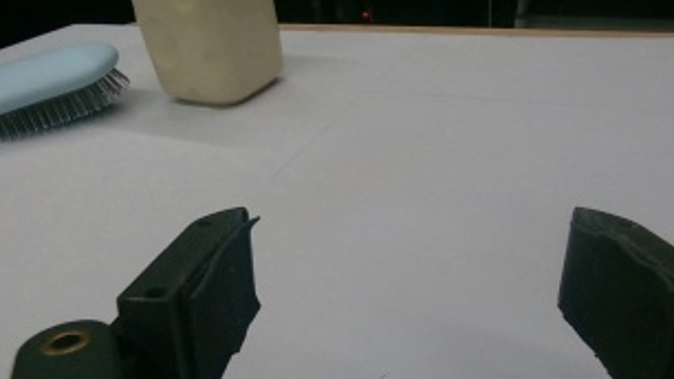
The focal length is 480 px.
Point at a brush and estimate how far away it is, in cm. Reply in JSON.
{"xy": [56, 87], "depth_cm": 34.4}
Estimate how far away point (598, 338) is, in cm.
8.8
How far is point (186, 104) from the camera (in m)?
0.37
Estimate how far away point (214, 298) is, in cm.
7.9
